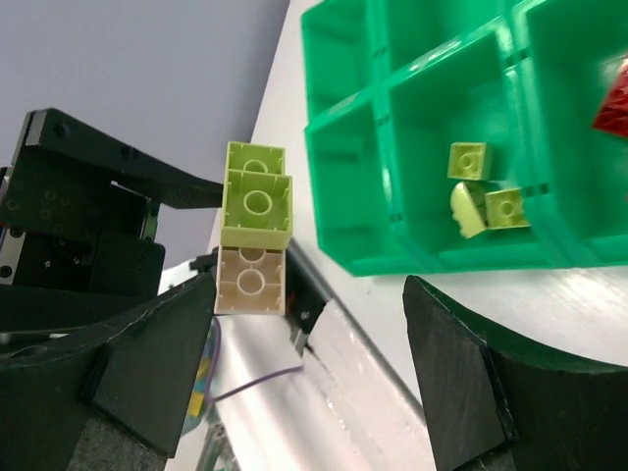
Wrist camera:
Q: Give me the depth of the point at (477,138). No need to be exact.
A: about 36 centimetres
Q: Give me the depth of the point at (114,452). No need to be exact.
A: about 8 centimetres
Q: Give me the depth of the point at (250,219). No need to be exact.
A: about 18 centimetres
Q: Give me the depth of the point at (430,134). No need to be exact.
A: about 37 centimetres
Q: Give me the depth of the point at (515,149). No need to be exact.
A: about 26 centimetres
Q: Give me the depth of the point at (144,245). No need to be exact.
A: about 25 centimetres
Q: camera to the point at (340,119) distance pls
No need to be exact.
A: about 40 centimetres
